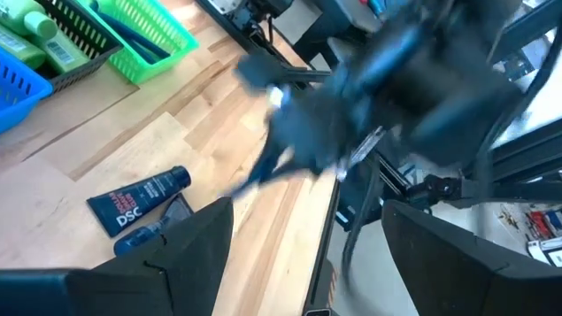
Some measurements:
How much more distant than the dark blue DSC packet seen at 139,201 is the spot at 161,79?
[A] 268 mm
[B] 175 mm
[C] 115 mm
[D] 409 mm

[C] 115 mm

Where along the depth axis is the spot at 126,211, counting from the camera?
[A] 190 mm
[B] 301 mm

[B] 301 mm

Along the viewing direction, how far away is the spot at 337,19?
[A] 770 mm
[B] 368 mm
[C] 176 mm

[A] 770 mm

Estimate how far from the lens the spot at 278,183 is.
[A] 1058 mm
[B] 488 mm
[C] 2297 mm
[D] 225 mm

[B] 488 mm

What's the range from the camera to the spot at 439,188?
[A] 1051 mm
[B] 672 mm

[B] 672 mm

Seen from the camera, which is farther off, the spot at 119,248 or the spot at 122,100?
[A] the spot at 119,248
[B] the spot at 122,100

[B] the spot at 122,100

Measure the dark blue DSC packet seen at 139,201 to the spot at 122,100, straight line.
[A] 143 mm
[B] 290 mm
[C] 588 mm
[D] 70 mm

[A] 143 mm

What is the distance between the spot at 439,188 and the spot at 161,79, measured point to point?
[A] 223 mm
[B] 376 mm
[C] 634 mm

[C] 634 mm

